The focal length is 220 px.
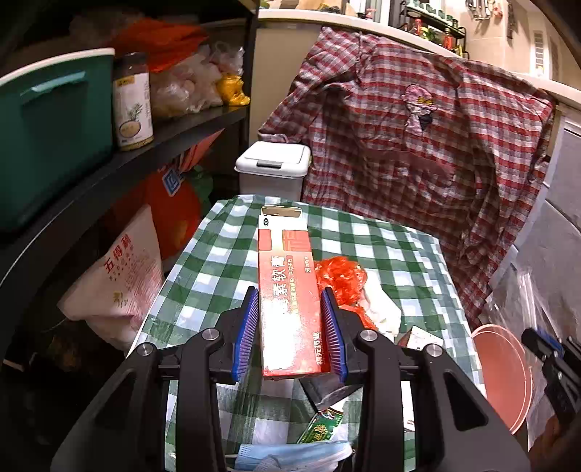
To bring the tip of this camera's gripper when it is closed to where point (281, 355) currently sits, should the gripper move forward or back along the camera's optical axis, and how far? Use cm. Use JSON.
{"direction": "back", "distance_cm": 3.3}

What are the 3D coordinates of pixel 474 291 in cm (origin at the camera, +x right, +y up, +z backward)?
(56.0, -16.9, -49.8)

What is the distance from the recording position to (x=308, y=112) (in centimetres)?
63.0

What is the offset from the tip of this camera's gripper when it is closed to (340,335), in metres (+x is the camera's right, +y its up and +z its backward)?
(0.020, -0.005, 0.049)

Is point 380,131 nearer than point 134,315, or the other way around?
point 134,315

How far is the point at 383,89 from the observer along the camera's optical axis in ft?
1.711

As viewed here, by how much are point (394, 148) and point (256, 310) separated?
66.7cm

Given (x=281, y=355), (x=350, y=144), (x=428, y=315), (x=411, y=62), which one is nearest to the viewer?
(x=281, y=355)

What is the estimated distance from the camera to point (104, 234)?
0.277 metres

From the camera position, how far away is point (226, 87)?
1.875 ft

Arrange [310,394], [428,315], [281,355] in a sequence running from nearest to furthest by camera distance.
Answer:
[281,355] < [310,394] < [428,315]

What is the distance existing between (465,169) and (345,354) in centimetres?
65.4

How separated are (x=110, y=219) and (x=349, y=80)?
714 mm

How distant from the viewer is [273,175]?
0.559 m

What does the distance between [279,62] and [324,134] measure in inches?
11.52

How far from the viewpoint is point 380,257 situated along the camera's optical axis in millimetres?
364

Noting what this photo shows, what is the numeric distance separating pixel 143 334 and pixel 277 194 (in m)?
0.480

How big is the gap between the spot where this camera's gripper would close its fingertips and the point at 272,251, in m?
0.028

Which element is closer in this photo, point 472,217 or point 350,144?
point 472,217

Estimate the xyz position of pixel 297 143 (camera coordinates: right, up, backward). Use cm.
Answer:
(2.3, 31.4, -71.3)

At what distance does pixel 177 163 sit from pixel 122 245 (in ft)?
0.769

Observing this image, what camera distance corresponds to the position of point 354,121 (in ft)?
1.975

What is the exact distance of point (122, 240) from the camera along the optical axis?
0.293m

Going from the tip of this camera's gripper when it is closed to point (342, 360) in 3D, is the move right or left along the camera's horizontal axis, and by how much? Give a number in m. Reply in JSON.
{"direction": "right", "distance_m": 0.018}

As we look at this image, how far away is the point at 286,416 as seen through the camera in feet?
0.547

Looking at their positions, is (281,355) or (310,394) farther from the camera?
(310,394)

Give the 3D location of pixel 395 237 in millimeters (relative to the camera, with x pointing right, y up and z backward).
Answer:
(208, -3, -412)
